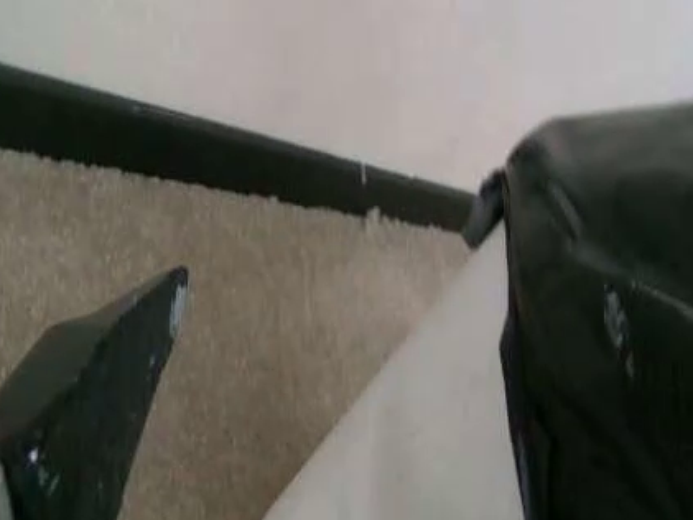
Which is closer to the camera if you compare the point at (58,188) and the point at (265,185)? the point at (58,188)
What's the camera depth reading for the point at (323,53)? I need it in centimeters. 44.7 cm
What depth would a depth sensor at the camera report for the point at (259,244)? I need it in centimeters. 49.7 cm
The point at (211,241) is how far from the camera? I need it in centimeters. 46.3 cm
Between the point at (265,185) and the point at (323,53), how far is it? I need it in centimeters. 11.9 cm
